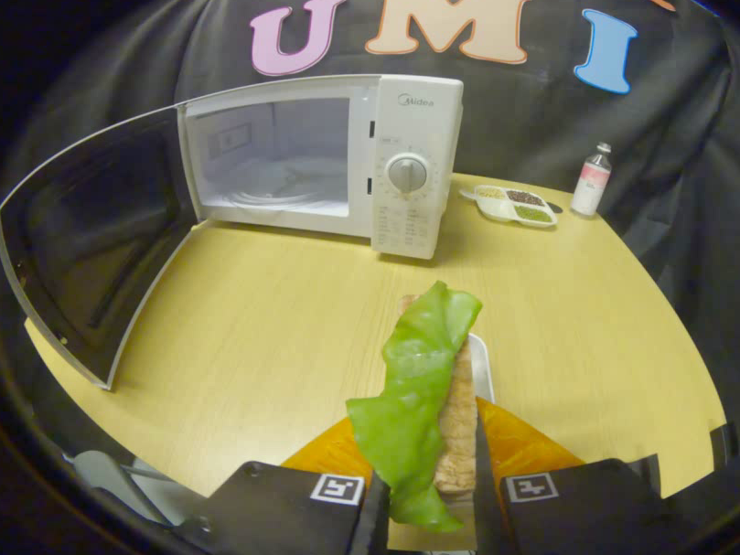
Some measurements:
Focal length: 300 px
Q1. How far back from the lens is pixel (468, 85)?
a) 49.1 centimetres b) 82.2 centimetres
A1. a) 49.1 centimetres

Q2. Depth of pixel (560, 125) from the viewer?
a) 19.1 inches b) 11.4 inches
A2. a) 19.1 inches

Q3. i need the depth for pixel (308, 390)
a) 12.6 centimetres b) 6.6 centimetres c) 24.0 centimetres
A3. c) 24.0 centimetres

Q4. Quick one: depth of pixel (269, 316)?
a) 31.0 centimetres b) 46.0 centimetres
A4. a) 31.0 centimetres

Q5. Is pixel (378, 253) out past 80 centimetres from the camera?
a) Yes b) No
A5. b) No

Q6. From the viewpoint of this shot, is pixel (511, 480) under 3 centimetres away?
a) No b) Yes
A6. a) No

